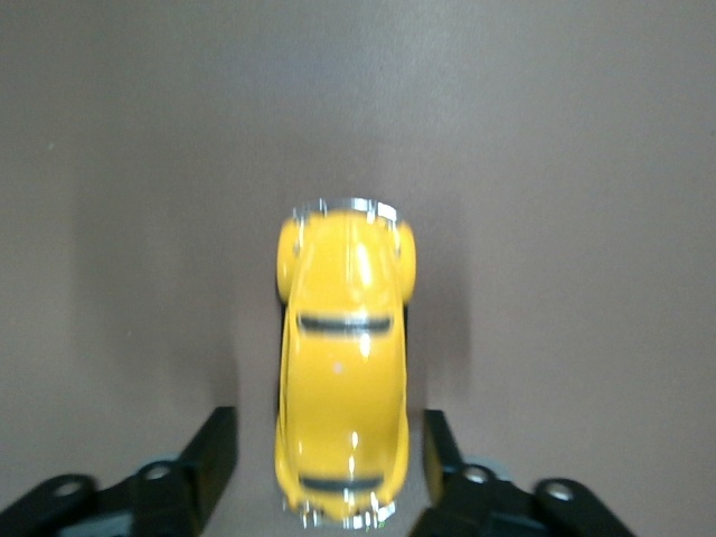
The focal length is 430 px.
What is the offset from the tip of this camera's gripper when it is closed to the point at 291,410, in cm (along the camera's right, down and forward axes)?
(-1.0, -1.7, -3.2)

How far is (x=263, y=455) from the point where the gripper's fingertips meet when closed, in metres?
0.027

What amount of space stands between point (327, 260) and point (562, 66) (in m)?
0.121

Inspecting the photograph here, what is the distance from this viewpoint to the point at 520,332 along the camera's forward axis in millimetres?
164

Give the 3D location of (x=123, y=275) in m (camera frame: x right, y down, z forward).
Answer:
(-0.087, 0.002, 0.159)

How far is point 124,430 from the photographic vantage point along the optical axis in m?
0.158

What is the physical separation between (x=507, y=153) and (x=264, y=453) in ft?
0.477

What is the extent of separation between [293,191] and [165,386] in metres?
0.086

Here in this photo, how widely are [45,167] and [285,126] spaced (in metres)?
0.090

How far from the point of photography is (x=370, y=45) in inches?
6.42

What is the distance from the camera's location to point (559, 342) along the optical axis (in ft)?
0.542

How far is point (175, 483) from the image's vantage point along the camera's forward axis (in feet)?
0.354

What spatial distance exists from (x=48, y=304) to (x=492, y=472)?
161 mm

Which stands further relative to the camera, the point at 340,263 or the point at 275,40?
the point at 275,40

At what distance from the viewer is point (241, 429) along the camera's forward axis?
15.9cm

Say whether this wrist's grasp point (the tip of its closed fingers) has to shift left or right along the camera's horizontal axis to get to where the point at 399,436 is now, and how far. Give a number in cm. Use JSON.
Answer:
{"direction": "right", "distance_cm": 2.3}

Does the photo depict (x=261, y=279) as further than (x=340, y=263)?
Yes

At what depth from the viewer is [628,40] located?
0.167 m

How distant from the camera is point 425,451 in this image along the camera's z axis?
0.466 ft

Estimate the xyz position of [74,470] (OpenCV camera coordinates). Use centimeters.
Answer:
(-10.5, 7.3, 15.6)

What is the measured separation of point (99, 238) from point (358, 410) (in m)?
0.114

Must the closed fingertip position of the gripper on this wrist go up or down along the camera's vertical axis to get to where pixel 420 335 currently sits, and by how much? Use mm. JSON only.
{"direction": "up", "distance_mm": 35}

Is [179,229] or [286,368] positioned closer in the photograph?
[286,368]

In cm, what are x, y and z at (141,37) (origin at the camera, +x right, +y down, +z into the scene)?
(-8.2, -8.7, 16.0)

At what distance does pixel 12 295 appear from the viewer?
157 mm
